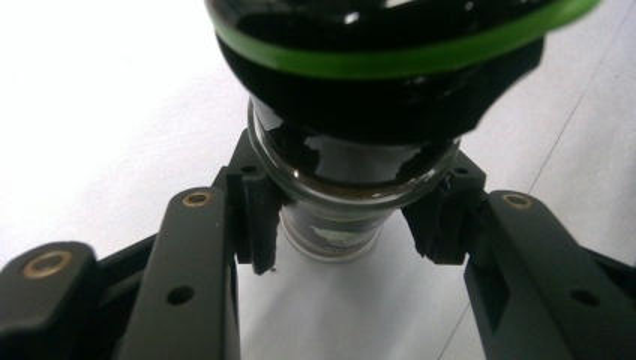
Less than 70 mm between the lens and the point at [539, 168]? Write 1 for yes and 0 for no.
0
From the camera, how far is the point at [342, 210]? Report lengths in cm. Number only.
5.6
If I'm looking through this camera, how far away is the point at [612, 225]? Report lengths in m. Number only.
0.135
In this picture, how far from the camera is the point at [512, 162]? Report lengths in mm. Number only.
146
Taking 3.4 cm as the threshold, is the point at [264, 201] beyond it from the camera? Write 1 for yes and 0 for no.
1
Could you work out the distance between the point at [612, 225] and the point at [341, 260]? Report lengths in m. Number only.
0.116
